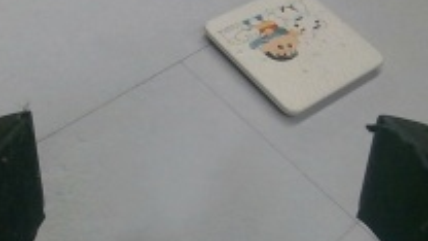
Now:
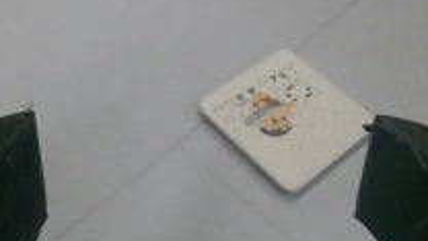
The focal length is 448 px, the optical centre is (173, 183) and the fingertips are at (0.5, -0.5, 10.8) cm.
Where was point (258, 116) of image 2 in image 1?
[263, 41]
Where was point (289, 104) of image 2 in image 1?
[296, 33]
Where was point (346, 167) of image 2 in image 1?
[351, 99]
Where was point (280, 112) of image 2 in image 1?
[287, 39]
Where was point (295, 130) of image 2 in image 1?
[300, 57]
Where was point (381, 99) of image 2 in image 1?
[389, 41]
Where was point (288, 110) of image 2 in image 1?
[295, 39]
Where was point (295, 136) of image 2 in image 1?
[300, 63]
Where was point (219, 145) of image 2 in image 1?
[221, 65]
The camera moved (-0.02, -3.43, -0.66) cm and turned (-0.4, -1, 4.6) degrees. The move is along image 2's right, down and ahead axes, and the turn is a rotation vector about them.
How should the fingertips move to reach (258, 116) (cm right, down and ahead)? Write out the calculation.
Match in image 1: (263, 41)
Lens distortion: small
Corrected for the turn = (263, 41) rotated by (0.4, 1, -4.6) degrees = (259, 30)
Shift in y = 30 - 116 = -86 px
Pixels from centre = 30 - 183 = -153 px
Depth = (focal length * move down - pixels from centre * move ahead) / shift = (448 * (-3.43) - (-153) * (-0.66)) / (-86) = (-1536.64 - 100.98) / (-86) = -1637.62 / (-86) = 19.0 cm
Right of the camera = (x - centre x) * depth / focal length = (258 - 173) * 19.0 / 448 = 3.6 cm
Down from the camera = (y - centre y) * depth / focal length = (116 - 183) * 19.0 / 448 = -2.8 cm
From the fingertips = (right, down, depth) - fingertips = (3.6, -2.8, 19.0) - (0.5, -0.5, 10.8) = (3.1, -2.3, 8.2) cm
If I closed now, would that point be between the fingertips? no
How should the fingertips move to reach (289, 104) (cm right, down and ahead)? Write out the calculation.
Match in image 1: (296, 33)
Lens distortion: small
Corrected for the turn = (296, 33) rotated by (0.4, 1, -4.6) degrees = (292, 19)
Shift in y = 19 - 104 = -85 px
Pixels from centre = 19 - 183 = -164 px
Depth = (focal length * move down - pixels from centre * move ahead) / shift = (448 * (-3.43) - (-164) * (-0.66)) / (-85) = (-1536.64 - 108.24) / (-85) = -1644.88 / (-85) = 19.4 cm
Right of the camera = (x - centre x) * depth / focal length = (289 - 173) * 19.4 / 448 = 5.0 cm
Down from the camera = (y - centre y) * depth / focal length = (104 - 183) * 19.4 / 448 = -3.4 cm
From the fingertips = (right, down, depth) - fingertips = (5.0, -3.4, 19.4) - (0.5, -0.5, 10.8) = (4.5, -2.9, 8.6) cm
If I closed now, would that point be between the fingertips? no
